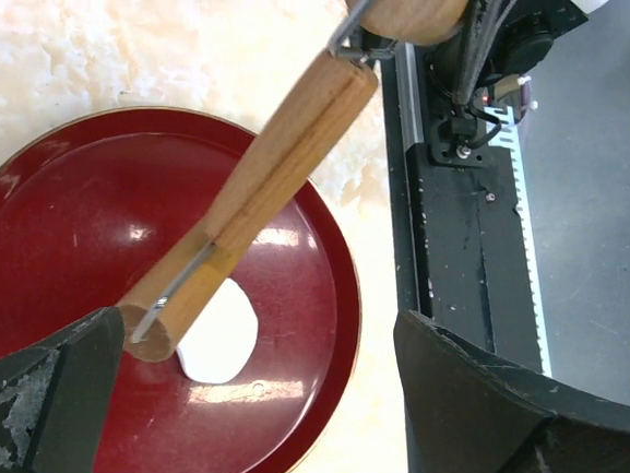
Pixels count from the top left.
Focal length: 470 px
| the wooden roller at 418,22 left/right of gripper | right |
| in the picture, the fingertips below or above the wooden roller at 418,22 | below |
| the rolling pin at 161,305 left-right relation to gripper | left |
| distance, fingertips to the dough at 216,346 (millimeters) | 217 |
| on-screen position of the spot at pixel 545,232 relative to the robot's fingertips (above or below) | above |
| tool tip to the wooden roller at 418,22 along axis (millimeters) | 52 |
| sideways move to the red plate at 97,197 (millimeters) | left by 122 |
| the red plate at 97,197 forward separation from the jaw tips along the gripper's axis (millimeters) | 192 |
